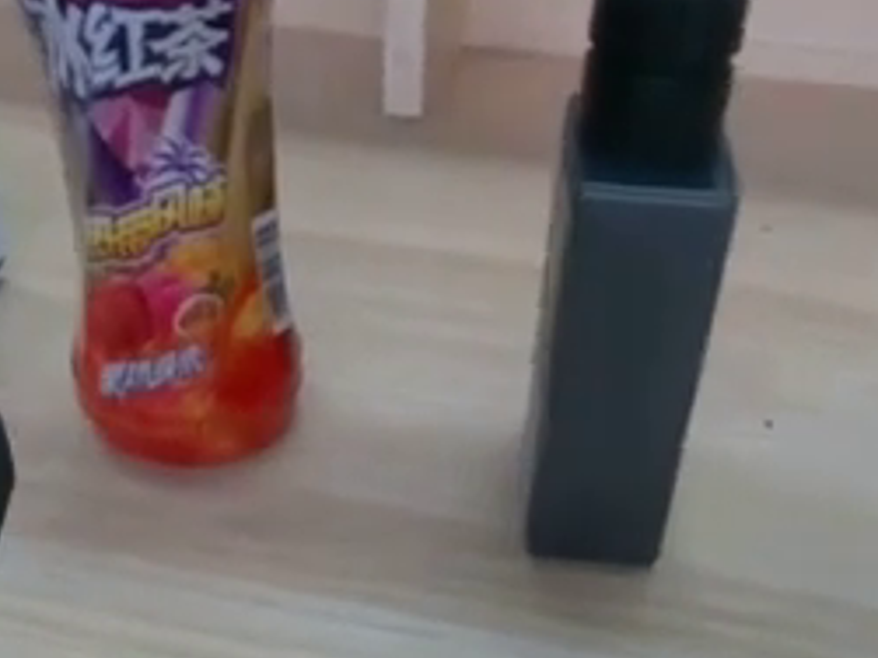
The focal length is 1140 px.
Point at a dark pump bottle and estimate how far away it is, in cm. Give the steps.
Pixel: (648, 176)
Endpoints: (553, 239), (727, 262)
Apparent size = sqrt((727 - 553)**2 + (262 - 239)**2) = 176 px
Real size ~ 3.6 cm
Distance from the camera = focal length * real size / apparent size = 1140 * 3.6 / 176 = 23.3 cm
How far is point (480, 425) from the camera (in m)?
0.340
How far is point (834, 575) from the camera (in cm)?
29.1
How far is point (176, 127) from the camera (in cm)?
25.8
